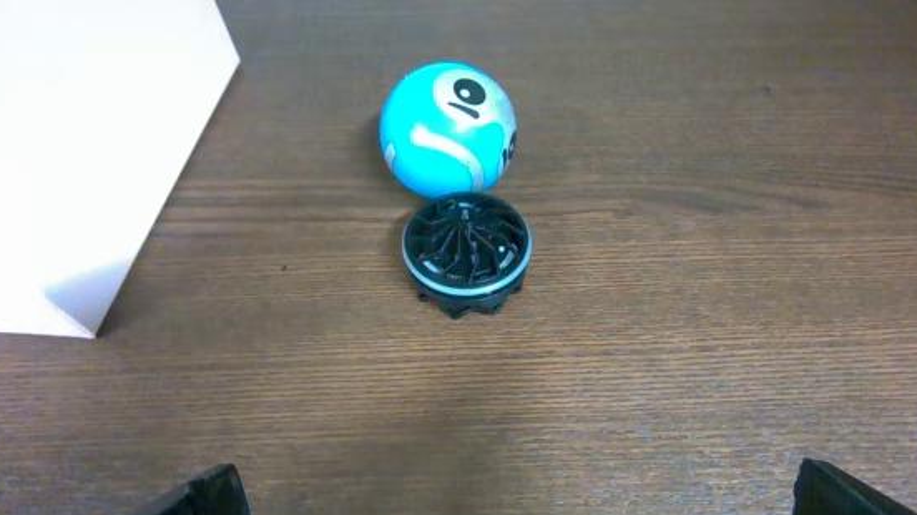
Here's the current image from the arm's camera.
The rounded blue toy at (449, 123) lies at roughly 22 cm from the camera.
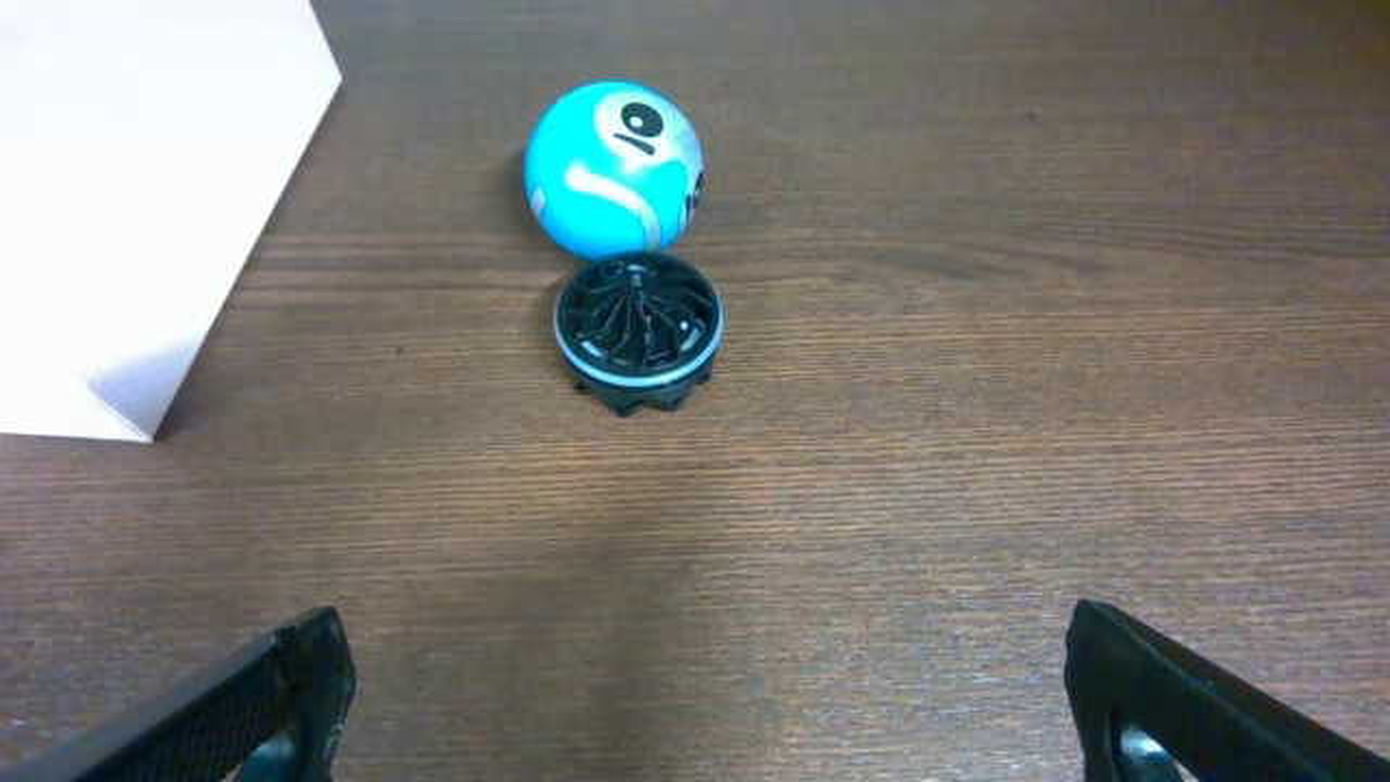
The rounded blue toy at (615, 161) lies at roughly 22 cm from the camera.
